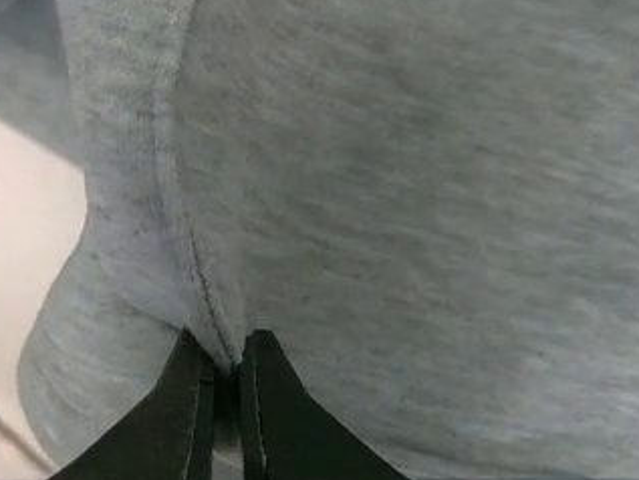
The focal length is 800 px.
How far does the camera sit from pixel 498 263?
221mm

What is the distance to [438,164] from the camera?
0.712 feet

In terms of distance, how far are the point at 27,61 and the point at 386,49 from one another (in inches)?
5.68

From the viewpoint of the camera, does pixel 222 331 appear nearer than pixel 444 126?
Yes

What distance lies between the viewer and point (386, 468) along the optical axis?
83 mm

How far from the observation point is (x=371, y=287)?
0.730ft

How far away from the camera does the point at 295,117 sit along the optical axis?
209 millimetres

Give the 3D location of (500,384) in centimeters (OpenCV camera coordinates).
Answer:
(5.0, 4.0, 22.7)

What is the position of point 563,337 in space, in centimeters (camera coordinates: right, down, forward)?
(6.6, 2.7, 22.4)

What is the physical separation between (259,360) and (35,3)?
0.666ft

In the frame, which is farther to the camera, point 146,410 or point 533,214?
point 533,214

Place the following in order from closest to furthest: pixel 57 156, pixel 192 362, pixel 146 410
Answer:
pixel 146 410 → pixel 192 362 → pixel 57 156

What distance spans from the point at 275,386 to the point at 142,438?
0.080 ft

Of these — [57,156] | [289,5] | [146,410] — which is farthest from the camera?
[57,156]

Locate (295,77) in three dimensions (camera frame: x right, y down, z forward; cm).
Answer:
(-0.7, -4.2, 20.6)

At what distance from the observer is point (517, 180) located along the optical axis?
0.216 m

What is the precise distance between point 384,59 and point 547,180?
54 millimetres

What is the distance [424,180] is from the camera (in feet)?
0.715

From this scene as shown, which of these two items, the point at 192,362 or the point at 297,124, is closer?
the point at 192,362

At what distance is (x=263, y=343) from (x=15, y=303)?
0.775 ft

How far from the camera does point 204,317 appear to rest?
0.445ft

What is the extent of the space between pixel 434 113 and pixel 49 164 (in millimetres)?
156

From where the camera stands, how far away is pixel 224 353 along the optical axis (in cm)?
12.6
